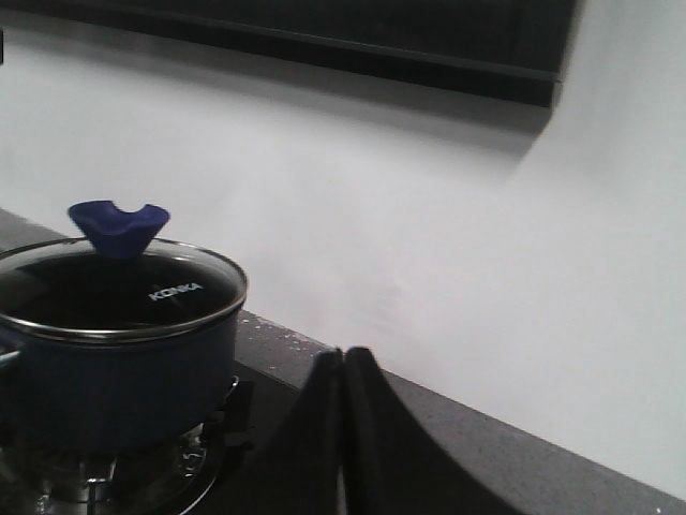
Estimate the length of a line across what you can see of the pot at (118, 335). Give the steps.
Actual span ≈ 15.0 cm
Edge pixels: (123, 211), (123, 450)
Apparent span = 450 - 211 = 239 px
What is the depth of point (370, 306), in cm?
57.9
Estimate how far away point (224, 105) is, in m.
0.604
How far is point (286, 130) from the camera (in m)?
0.575
